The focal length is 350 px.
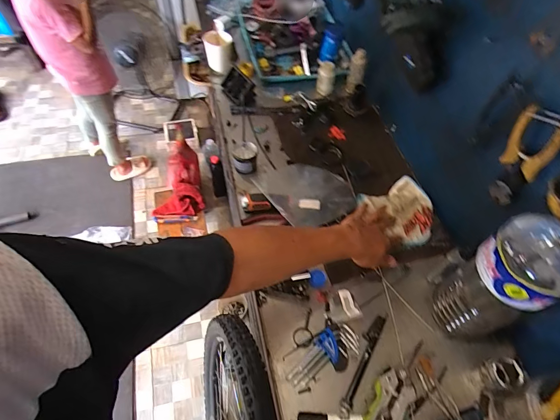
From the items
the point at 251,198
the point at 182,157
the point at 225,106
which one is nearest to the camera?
the point at 251,198

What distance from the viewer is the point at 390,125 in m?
0.841

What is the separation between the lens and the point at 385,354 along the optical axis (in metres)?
0.579

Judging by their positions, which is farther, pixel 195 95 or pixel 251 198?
pixel 195 95

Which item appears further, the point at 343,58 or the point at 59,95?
the point at 59,95

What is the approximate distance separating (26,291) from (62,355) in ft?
0.167

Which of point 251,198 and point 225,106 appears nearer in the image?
point 251,198

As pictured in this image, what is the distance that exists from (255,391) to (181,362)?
2.368 ft

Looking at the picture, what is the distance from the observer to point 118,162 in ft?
5.352

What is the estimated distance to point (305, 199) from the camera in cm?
69.8

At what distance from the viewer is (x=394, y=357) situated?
57.7cm

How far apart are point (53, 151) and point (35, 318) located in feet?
6.229

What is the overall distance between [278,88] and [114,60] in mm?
1163

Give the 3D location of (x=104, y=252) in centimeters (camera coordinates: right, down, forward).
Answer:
(-14.3, 3.5, 28.6)

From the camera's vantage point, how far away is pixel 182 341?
4.502 ft

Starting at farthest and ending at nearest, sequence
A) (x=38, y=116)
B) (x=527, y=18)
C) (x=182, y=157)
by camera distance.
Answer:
(x=38, y=116) → (x=182, y=157) → (x=527, y=18)

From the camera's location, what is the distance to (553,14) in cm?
43.2

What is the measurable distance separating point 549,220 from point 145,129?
1.856 m

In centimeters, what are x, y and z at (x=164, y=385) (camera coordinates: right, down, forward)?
(-42.3, 64.1, 128.9)

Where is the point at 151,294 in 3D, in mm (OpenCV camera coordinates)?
(-110, 72, 299)

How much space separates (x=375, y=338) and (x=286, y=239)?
278mm

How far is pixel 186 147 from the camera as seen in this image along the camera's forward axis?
1.598 m

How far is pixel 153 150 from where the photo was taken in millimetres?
1808
